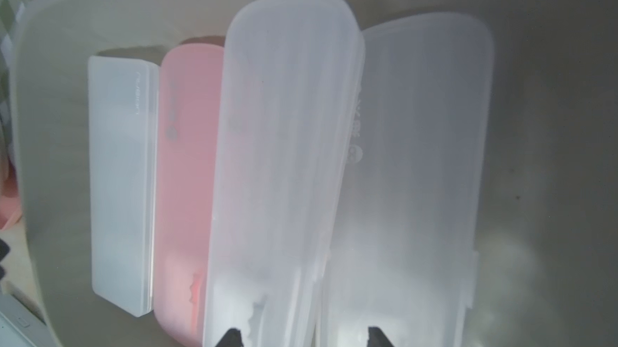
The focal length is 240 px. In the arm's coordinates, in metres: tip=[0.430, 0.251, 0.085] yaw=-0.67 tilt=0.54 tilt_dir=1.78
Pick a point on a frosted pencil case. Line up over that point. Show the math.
Frosted pencil case: at (282, 156)
Where the gripper would land: (343, 276)
Error right in the picture ≈ -0.032 m
Error up in the picture ≈ 0.066 m
Picture right, in the arm's axes = (cos(yaw), sin(yaw)) = (cos(-0.67), sin(-0.67)) = (0.784, -0.621)
Picture up, in the arm's axes = (-sin(yaw), cos(yaw)) = (0.621, 0.784)
Move = error right · picture right + error up · picture up = -0.032 · (0.784, -0.621) + 0.066 · (0.621, 0.784) = (0.016, 0.072) m
Goal = tip + move = (0.430, 0.251) + (0.016, 0.072) = (0.446, 0.323) m
Length of the move = √(0.016² + 0.072²) = 0.074 m
Already lined up (within 0.02 m)? 0.074 ≥ 0.02, so no
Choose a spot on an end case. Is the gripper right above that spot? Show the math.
End case: at (421, 156)
Where the gripper would land: (343, 276)
Error right in the picture ≈ 0.038 m
Error up in the picture ≈ 0.067 m
Picture right, in the arm's axes = (cos(yaw), sin(yaw)) = (cos(-0.67), sin(-0.67)) = (0.784, -0.621)
Picture up, in the arm's axes = (-sin(yaw), cos(yaw)) = (0.621, 0.784)
Move = error right · picture right + error up · picture up = 0.038 · (0.784, -0.621) + 0.067 · (0.621, 0.784) = (0.071, 0.029) m
Goal = tip + move = (0.430, 0.251) + (0.071, 0.029) = (0.501, 0.280) m
Length of the move = √(0.071² + 0.029²) = 0.077 m
Lined up (within 0.02 m)? 0.077 ≥ 0.02, so no
